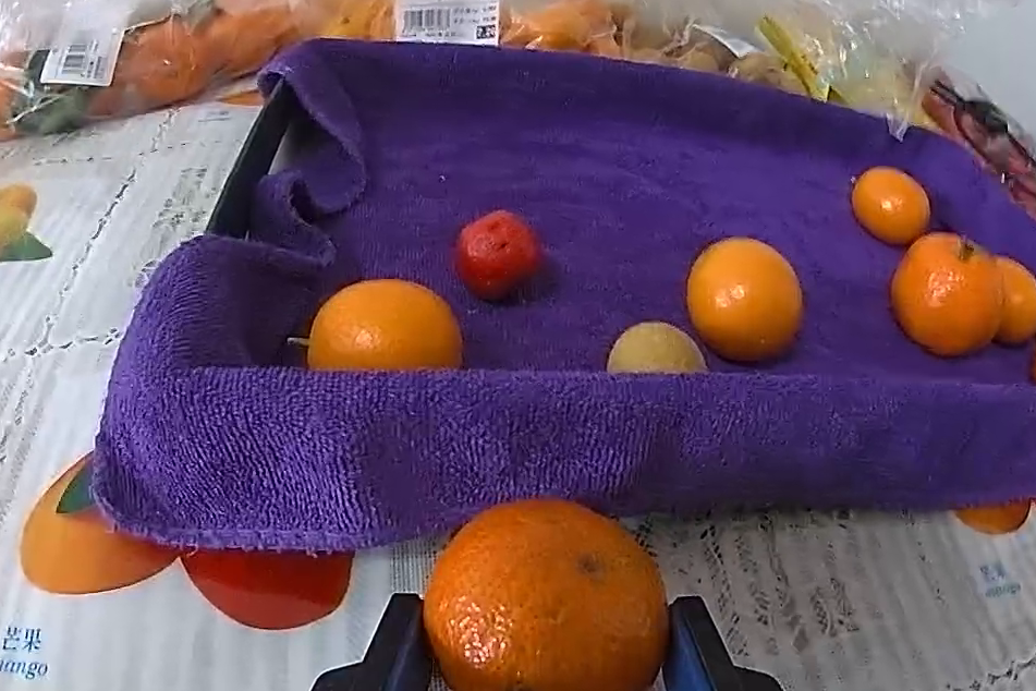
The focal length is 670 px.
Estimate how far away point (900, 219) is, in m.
0.244
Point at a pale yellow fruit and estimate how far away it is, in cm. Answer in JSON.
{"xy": [655, 349], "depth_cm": 15.2}
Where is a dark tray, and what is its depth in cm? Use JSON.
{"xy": [246, 172], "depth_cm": 16.7}
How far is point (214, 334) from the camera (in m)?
0.121
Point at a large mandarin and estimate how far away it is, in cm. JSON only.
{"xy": [546, 614], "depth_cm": 9.8}
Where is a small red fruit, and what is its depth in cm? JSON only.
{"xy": [497, 254], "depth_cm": 17.1}
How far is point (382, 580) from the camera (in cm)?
13.1
